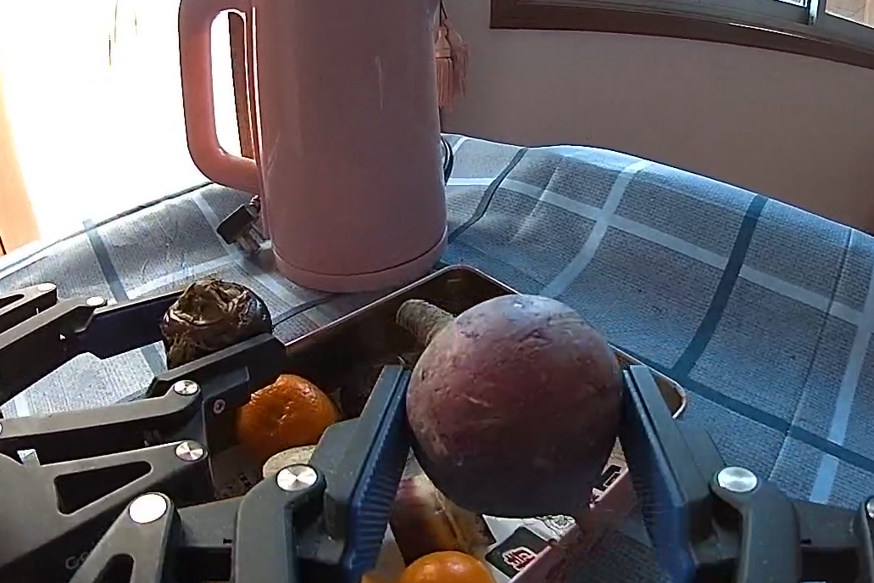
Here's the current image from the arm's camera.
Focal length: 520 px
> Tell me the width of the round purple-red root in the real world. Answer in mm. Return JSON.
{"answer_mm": 43}
